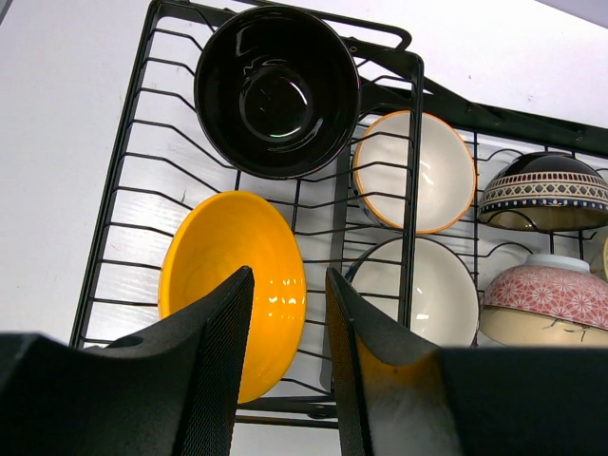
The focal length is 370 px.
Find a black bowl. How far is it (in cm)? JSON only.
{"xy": [277, 80], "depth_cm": 28.9}
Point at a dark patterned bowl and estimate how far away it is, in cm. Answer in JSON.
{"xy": [547, 192], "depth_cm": 30.7}
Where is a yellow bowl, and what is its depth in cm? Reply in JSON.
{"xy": [235, 230], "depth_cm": 24.9}
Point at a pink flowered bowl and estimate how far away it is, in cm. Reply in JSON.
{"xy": [545, 301], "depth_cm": 28.7}
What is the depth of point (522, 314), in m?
0.294
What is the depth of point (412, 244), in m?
0.257
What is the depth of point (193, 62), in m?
0.390
